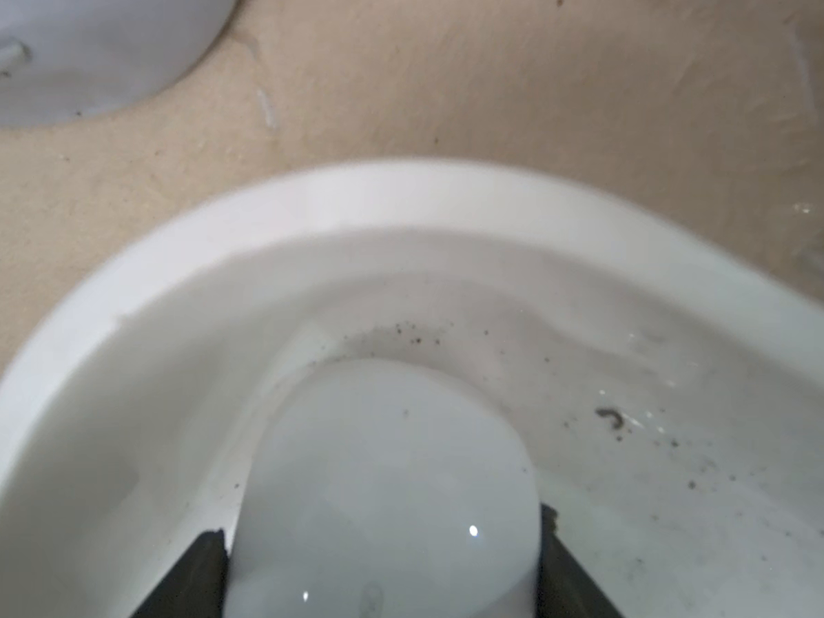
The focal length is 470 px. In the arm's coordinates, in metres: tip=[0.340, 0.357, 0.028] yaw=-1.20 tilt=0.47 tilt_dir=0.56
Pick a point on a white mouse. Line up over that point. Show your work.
White mouse: at (386, 547)
Where the gripper would land: (379, 563)
Offset right in the image ≈ 0.003 m
Offset up in the image ≈ 0.014 m
Image right, in the arm's axes = (cos(yaw), sin(yaw)) = (cos(-1.20), sin(-1.20)) = (0.362, -0.932)
Image up, in the arm's axes = (-sin(yaw), cos(yaw)) = (0.932, 0.362)
Move = offset right × image right + offset up × image up = 0.003 × (0.362, -0.932) + 0.014 × (0.932, 0.362) = (0.014, 0.002) m
Goal = tip + move = (0.340, 0.357) + (0.014, 0.002) = (0.354, 0.359) m
Distance to move = √(0.014² + 0.002²) = 0.014 m
Lined up already (within 0.02 m)? 0.014 < 0.02, so yes
